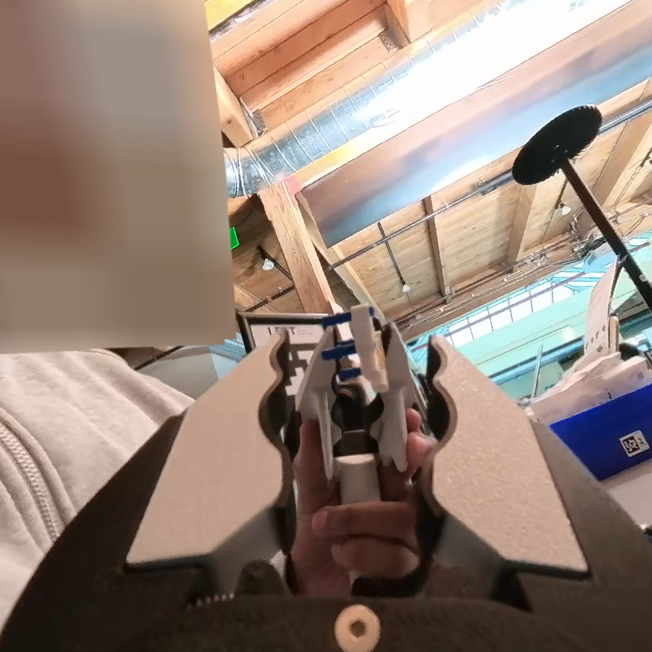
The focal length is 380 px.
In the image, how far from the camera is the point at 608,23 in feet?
8.039

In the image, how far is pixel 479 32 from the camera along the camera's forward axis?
6.865ft

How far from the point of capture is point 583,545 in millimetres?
56

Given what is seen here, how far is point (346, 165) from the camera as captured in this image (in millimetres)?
2860

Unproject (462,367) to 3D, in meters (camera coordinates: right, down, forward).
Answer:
(0.040, 0.013, 0.106)

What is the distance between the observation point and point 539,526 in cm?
6.0

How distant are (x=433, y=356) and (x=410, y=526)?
131 mm

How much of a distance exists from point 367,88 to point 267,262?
2.195 m

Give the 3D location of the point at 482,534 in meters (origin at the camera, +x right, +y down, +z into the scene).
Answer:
(0.027, 0.036, 0.060)

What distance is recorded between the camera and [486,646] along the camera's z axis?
42 mm

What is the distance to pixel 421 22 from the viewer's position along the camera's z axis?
2376 mm

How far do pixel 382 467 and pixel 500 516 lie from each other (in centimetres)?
18.6

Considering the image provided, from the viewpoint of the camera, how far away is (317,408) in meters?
0.212

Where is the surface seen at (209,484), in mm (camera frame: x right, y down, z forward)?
(-22, 32, 73)

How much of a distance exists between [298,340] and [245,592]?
811 mm

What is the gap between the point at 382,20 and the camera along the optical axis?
8.802 ft

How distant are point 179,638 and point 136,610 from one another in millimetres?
11
